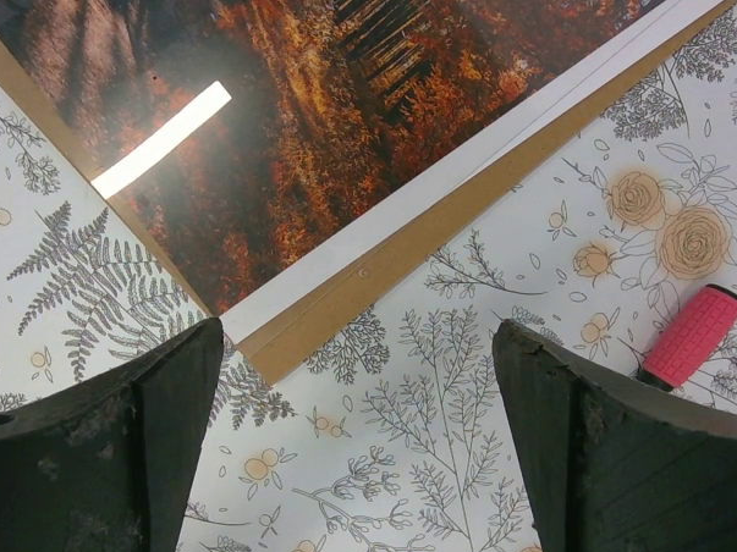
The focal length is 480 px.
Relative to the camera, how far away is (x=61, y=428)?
0.072 m

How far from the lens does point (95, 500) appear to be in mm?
79

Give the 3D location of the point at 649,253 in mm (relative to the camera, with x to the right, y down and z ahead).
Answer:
(149, -12, 253)

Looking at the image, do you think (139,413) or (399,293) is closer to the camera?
(139,413)

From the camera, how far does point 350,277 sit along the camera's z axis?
0.790ft

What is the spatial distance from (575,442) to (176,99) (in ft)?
0.716

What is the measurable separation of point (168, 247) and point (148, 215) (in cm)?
1.8

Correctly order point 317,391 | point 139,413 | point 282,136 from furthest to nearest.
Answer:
point 317,391 > point 282,136 > point 139,413

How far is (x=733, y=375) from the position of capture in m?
0.266

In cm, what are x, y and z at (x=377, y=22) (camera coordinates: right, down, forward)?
(0.4, -12.0, 22.5)

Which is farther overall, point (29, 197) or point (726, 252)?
point (726, 252)

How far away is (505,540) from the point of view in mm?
270

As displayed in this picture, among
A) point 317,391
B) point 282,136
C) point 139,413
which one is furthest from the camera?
point 317,391

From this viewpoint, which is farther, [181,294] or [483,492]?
[483,492]

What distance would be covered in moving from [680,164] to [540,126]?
0.079 metres

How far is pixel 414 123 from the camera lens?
0.763ft

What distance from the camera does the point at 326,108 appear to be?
0.751 feet

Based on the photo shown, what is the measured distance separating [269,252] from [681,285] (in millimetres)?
219

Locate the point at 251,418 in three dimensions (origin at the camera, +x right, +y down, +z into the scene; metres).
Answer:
(-0.062, 0.075, 0.251)

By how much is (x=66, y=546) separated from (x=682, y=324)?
0.887 ft

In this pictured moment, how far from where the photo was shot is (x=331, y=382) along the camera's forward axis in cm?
25.1

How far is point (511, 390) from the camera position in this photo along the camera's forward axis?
13.5 cm

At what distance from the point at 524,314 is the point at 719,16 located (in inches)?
7.01
